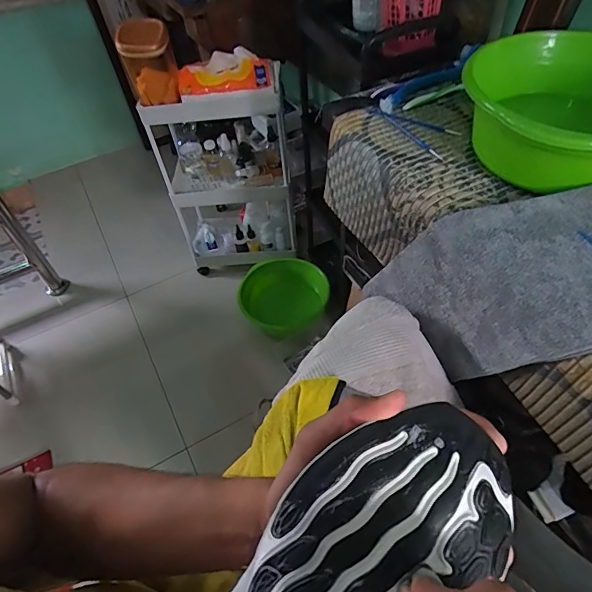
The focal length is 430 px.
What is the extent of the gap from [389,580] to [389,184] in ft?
1.59

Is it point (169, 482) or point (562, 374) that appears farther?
point (562, 374)

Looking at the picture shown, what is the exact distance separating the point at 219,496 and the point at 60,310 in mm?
1485

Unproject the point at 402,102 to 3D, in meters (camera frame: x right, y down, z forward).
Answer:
(0.165, -0.302, 0.662)

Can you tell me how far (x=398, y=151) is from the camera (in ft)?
1.97

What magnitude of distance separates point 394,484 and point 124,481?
0.23m

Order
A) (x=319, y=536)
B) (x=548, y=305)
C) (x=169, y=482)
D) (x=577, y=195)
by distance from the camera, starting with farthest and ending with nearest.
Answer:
(x=577, y=195), (x=548, y=305), (x=169, y=482), (x=319, y=536)

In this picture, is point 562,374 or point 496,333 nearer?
point 562,374

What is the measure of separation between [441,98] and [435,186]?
0.709ft

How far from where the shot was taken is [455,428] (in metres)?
0.24

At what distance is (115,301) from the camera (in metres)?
1.55

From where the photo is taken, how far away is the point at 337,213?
0.74 metres

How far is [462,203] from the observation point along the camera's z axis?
0.53 m

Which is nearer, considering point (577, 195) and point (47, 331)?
point (577, 195)

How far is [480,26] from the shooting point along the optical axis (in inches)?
30.09

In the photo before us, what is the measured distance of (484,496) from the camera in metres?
0.23

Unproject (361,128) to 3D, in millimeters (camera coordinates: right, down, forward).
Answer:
(97, -250, 635)

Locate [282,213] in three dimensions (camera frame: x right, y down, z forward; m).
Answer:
(-0.043, -0.269, 1.390)

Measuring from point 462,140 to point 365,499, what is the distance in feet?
1.80

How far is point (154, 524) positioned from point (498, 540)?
225 millimetres

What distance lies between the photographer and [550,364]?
45.8 cm

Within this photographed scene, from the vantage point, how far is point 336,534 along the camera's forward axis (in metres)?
0.21

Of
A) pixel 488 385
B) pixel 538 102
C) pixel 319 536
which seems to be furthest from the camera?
pixel 488 385
